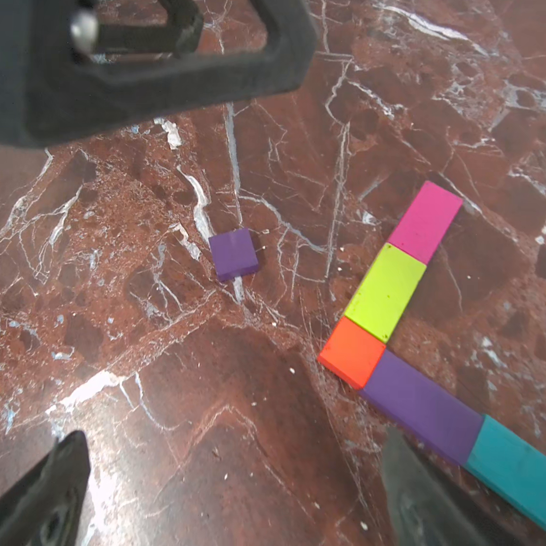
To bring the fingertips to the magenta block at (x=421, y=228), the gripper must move 13cm right, 0cm up and 15cm forward.
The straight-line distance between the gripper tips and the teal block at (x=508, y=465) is 18cm.
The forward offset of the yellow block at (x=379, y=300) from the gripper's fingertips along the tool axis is 12cm.
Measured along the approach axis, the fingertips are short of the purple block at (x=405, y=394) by 8cm.
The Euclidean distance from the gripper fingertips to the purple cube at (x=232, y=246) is 15cm.
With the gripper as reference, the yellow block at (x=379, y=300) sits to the right.
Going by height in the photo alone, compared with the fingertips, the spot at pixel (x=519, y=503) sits lower.
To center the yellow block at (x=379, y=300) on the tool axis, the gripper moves 9cm right and 3cm down.
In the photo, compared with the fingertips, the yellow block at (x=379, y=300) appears higher.
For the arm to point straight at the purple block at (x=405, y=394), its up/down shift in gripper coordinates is 6cm down.
